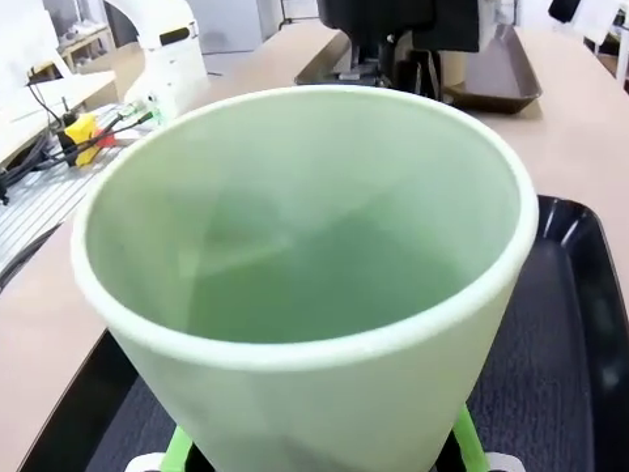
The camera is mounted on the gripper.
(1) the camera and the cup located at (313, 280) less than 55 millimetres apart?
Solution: No
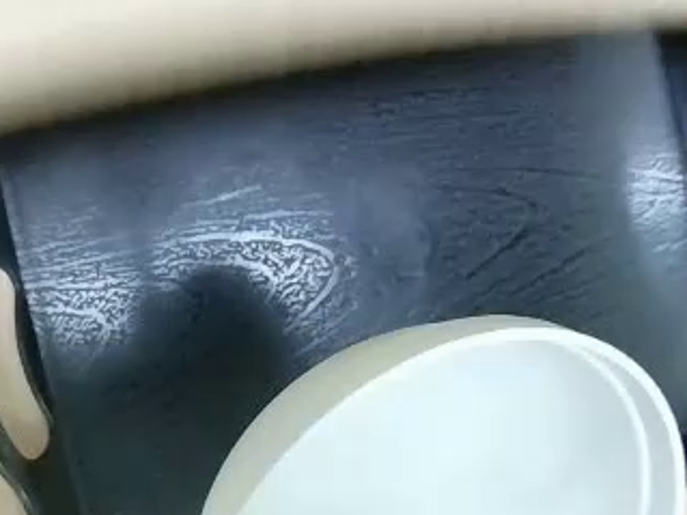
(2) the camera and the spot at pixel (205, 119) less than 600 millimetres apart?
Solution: Yes
